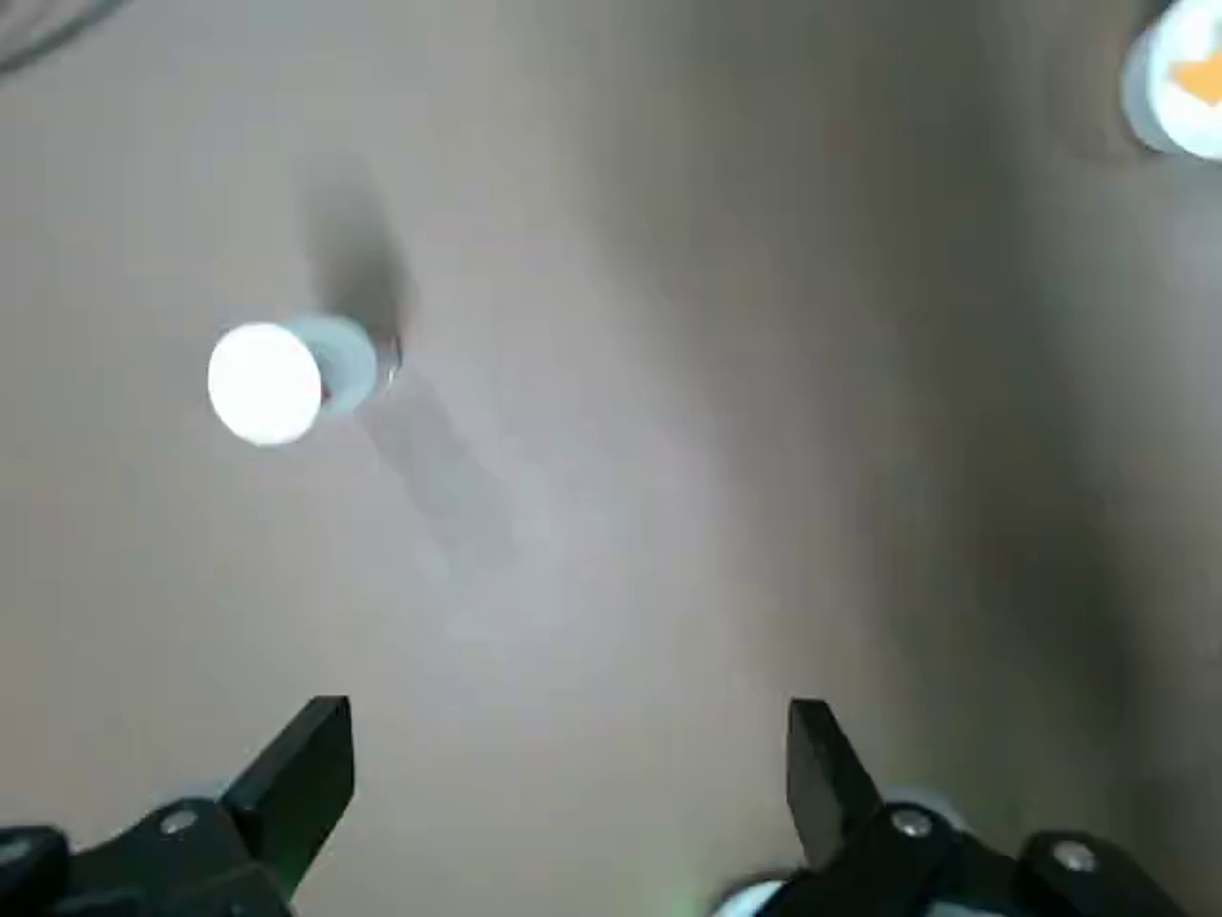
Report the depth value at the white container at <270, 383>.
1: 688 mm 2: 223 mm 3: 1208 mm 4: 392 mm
4
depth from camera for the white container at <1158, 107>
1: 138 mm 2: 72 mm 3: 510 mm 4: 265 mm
3
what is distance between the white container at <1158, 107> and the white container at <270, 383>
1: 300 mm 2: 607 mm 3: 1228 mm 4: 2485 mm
2
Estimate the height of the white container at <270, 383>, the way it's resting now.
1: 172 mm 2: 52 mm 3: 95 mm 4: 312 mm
1
